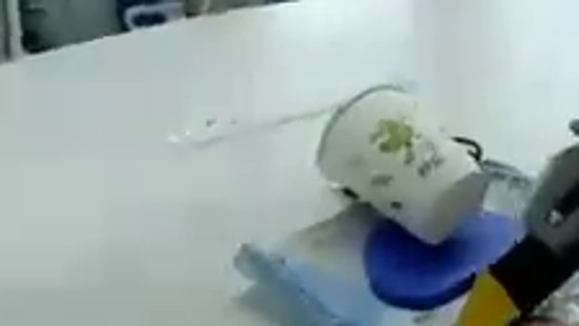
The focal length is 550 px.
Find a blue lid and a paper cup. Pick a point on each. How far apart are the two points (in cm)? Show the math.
Blue lid: at (438, 267), depth ≈ 29.6 cm
Paper cup: at (399, 164), depth ≈ 28.9 cm
Offset in the image plane ≈ 6.0 cm
Depth offset = 29.6 - 28.9 = 0.7 cm
Total distance = √(offset in the image plane² + depth offset²) = √(6.0² + 0.7²) = 6.0 cm
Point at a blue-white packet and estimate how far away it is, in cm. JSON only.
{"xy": [334, 311], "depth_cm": 27.3}
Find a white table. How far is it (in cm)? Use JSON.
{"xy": [11, 280], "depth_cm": 30.8}
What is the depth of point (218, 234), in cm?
35.0
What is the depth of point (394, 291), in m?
0.282
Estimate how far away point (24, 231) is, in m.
0.359
